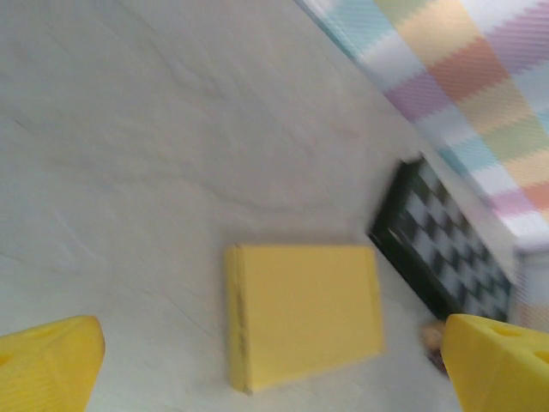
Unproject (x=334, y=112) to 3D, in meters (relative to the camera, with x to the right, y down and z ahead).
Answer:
(0.100, -0.145, 0.514)

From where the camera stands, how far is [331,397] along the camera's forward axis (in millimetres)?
395

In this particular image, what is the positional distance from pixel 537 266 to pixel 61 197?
3.329 ft

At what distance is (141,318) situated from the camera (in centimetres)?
29.4

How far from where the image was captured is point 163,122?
34.7cm

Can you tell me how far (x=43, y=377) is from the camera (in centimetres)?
7.1

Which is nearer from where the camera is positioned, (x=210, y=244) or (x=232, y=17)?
(x=210, y=244)

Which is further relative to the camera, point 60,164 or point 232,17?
point 232,17

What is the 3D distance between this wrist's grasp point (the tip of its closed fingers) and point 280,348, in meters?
0.26

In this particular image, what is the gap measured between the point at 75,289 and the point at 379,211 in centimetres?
41.2

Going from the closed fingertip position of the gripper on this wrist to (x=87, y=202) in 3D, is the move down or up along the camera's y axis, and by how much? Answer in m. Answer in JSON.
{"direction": "up", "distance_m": 0.039}

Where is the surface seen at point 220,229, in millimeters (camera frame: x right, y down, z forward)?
(-52, 24, 359)

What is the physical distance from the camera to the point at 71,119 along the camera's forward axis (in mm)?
296

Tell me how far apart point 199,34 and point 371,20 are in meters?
0.28

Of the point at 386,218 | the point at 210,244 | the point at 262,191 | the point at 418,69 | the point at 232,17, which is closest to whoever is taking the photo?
the point at 210,244

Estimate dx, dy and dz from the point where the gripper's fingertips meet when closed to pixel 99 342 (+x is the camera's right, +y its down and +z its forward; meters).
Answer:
(-0.048, 0.003, 0.001)

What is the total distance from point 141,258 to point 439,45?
20.65 inches

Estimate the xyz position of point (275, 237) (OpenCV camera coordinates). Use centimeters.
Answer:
(0.7, 3.6, 39.9)

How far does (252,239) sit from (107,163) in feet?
0.55

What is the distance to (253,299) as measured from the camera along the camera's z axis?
325 millimetres

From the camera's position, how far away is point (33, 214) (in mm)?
265

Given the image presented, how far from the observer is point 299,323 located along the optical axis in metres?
0.35

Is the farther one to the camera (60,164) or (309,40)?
(309,40)

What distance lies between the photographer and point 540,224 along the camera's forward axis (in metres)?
0.76

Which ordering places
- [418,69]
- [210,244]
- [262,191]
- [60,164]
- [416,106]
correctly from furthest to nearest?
1. [416,106]
2. [418,69]
3. [262,191]
4. [210,244]
5. [60,164]

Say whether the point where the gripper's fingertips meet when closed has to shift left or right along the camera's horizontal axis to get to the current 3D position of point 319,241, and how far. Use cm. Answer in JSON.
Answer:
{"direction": "right", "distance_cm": 6.4}

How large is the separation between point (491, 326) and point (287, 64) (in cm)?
45.8
